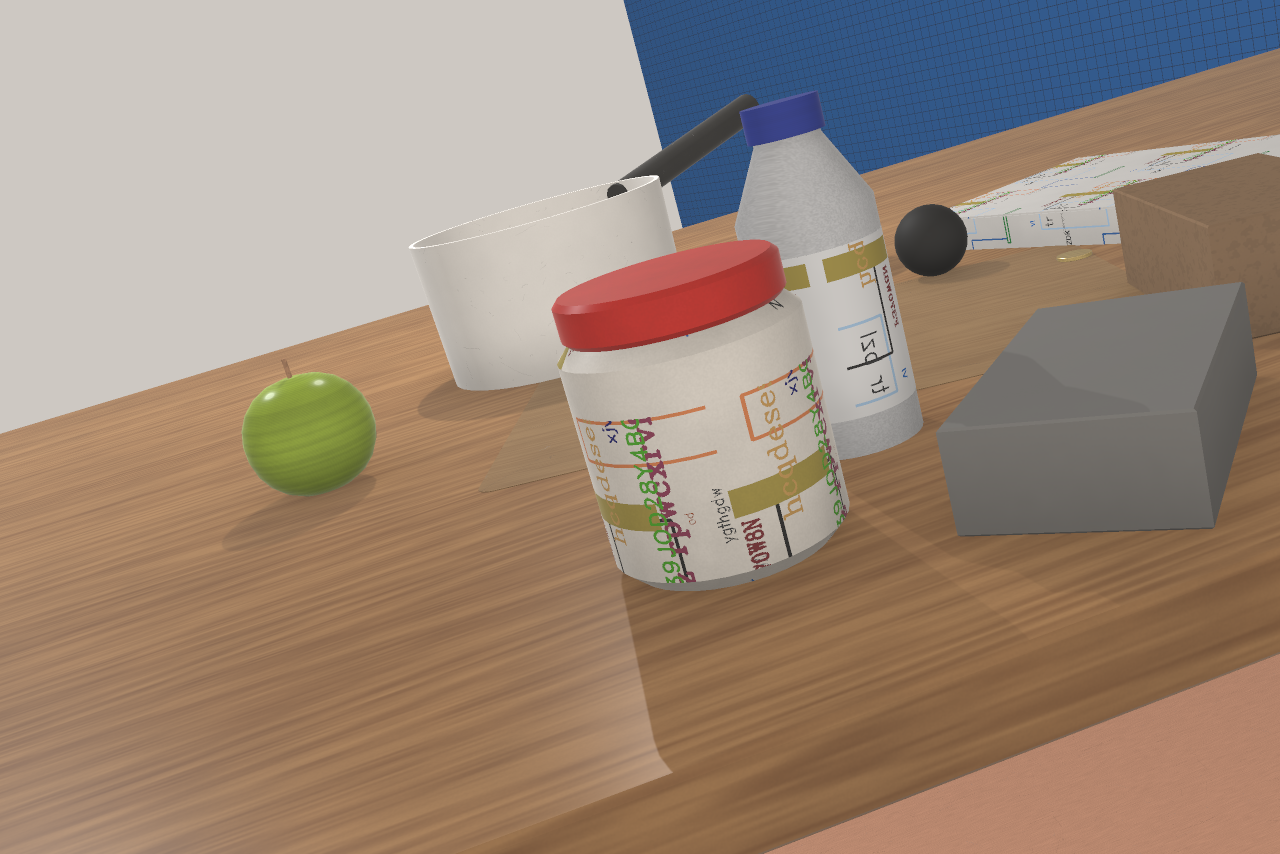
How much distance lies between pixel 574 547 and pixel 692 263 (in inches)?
4.88

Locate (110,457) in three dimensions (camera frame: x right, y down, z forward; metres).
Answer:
(-0.393, 0.023, 0.906)

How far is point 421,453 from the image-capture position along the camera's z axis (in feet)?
2.16

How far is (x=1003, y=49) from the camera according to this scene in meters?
4.12

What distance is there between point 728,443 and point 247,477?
43.7cm

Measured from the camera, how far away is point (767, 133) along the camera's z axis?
1.467 ft

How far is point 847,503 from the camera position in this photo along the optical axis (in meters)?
0.40

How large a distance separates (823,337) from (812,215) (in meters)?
0.04

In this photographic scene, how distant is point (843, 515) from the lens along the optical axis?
1.293ft

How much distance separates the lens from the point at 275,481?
61.1 cm

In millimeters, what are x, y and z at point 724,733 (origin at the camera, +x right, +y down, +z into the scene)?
(21, 75, 300)

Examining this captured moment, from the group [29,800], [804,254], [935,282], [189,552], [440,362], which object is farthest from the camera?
[440,362]

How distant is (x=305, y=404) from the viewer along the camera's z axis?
1.974ft

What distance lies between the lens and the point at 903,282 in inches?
29.27

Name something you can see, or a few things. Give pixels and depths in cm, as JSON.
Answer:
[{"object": "coin", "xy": [1074, 255], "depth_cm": 68.0}, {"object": "bottle", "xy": [832, 271], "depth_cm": 44.7}]

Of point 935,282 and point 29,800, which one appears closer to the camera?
point 29,800

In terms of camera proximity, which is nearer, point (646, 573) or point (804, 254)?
point (646, 573)

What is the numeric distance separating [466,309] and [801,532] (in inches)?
16.45
